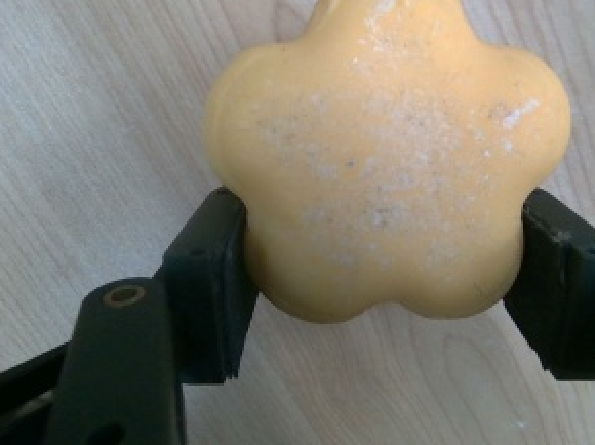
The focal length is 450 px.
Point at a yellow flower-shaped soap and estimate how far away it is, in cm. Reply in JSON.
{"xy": [388, 124], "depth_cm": 7.1}
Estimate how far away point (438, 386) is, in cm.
12.7
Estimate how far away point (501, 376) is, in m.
0.128
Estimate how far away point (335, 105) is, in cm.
7.0
